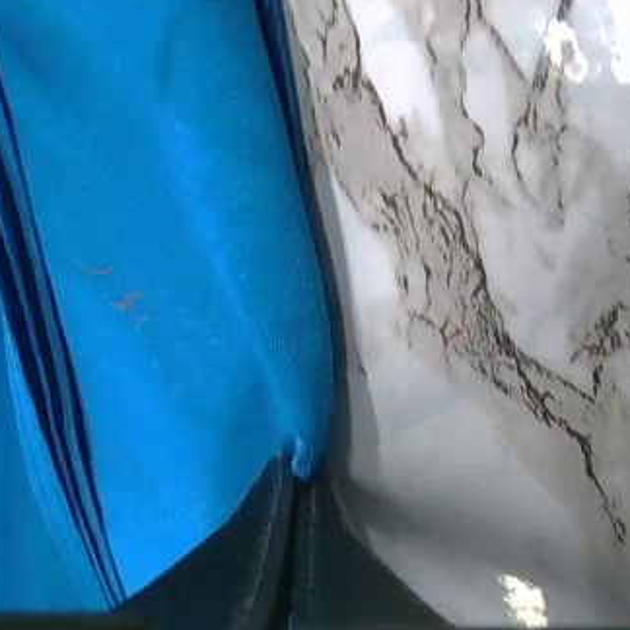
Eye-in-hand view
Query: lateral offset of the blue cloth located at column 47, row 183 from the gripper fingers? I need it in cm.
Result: left by 5.4 cm
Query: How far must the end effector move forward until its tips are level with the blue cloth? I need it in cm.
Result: 5.5 cm
